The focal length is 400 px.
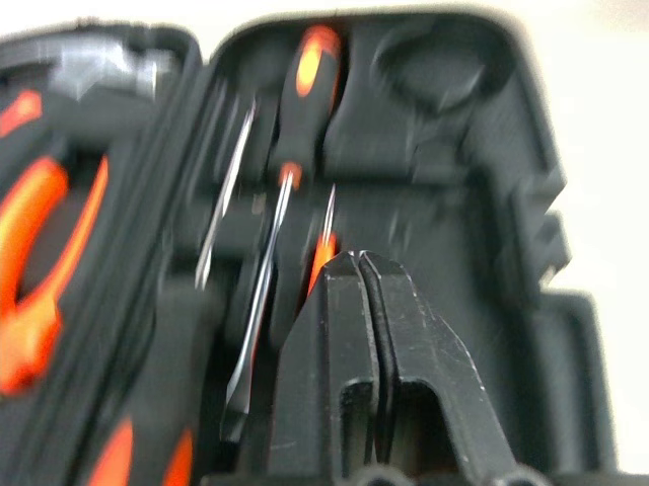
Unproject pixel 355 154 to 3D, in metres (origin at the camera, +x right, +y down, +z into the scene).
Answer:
(0.011, -0.034, 0.148)

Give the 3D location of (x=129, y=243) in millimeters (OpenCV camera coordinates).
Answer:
(-64, -1, 129)

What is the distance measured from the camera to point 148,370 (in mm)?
100

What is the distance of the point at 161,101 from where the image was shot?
0.166 metres

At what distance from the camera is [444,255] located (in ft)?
0.431

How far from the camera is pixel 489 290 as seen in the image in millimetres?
123

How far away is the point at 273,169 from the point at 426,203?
0.057 meters

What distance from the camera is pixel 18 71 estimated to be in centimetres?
19.7

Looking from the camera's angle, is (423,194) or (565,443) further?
(423,194)

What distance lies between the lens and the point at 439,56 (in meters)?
0.168

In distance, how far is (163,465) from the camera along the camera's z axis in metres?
0.092

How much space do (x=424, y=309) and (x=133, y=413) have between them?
0.077 meters

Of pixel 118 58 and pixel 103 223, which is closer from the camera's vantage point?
pixel 103 223

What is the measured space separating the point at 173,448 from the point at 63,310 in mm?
60

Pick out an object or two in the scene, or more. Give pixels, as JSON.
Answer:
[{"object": "slim orange screwdriver", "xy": [321, 259]}]

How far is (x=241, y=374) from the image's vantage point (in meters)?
0.111

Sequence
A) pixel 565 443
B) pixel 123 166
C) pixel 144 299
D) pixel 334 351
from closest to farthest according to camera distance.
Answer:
1. pixel 334 351
2. pixel 565 443
3. pixel 144 299
4. pixel 123 166
